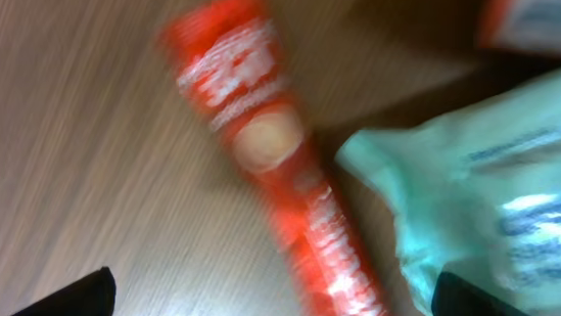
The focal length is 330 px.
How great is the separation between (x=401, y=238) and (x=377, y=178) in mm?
18

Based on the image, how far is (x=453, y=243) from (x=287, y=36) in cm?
8.4

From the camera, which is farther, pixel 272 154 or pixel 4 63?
pixel 4 63

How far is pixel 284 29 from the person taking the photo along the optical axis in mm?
118

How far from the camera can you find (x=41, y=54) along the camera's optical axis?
139mm

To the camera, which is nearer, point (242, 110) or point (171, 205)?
point (242, 110)

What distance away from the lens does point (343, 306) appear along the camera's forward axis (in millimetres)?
111

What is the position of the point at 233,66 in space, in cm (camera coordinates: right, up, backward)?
(-1.5, 2.9, -10.6)

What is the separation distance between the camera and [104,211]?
141 millimetres

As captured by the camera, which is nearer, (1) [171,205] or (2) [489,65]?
(2) [489,65]

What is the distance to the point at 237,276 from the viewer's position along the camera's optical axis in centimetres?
13.2

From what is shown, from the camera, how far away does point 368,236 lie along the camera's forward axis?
0.119 metres

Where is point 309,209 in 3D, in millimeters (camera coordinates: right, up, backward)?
(9, -16, -106)

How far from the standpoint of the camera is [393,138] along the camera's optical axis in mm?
91

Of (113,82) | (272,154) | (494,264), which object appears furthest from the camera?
(113,82)

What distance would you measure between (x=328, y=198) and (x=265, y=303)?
5.5cm

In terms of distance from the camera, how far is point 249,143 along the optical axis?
106 millimetres

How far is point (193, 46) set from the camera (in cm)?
10.9

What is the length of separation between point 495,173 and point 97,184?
14.4 cm

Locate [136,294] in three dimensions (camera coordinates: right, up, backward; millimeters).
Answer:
(-63, -60, -142)

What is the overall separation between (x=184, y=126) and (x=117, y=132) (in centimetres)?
3.1

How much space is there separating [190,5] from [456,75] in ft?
0.320

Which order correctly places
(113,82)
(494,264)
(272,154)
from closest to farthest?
1. (494,264)
2. (272,154)
3. (113,82)
